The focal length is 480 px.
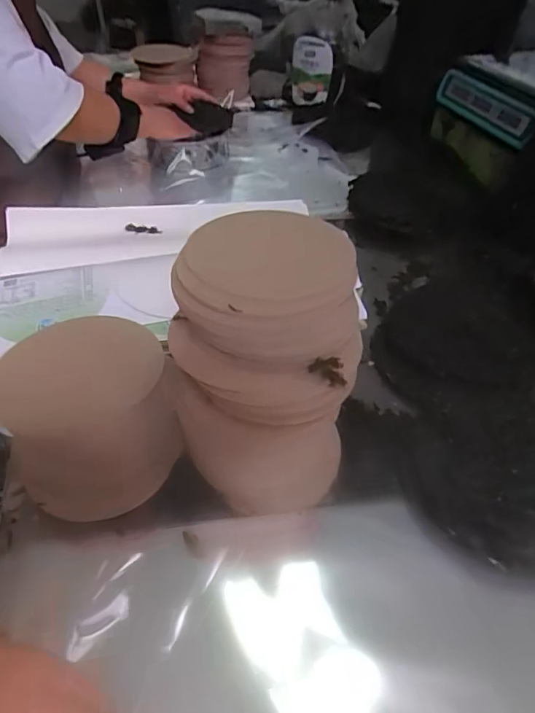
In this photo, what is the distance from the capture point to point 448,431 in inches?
19.54

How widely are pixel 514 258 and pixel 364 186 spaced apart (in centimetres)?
31.6

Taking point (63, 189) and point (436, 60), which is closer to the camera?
point (63, 189)

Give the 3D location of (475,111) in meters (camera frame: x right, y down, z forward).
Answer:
(0.422, -0.497, 0.967)

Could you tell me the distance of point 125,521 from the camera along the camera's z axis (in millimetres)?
444

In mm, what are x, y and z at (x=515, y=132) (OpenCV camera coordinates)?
(466, -421, 895)

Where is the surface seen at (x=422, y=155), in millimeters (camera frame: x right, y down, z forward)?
(365, -474, 1124)

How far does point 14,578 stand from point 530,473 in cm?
48.5

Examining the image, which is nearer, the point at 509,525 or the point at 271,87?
the point at 509,525

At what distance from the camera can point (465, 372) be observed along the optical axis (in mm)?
566

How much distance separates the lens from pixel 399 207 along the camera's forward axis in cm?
96.3

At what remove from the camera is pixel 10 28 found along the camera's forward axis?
1.935ft

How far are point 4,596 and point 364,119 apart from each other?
4.331 ft

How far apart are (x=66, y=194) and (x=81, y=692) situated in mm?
843

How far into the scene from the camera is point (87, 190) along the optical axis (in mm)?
918

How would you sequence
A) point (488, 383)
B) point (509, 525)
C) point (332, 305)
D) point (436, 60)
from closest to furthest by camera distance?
point (332, 305), point (509, 525), point (488, 383), point (436, 60)

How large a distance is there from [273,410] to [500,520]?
0.236 m

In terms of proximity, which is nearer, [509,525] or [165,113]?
[509,525]

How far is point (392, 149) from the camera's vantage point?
3.834ft

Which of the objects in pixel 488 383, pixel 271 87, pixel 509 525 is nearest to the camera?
pixel 509 525

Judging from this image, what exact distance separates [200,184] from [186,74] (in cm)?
46.1

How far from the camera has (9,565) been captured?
42.0cm

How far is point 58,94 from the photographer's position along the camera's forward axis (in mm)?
622
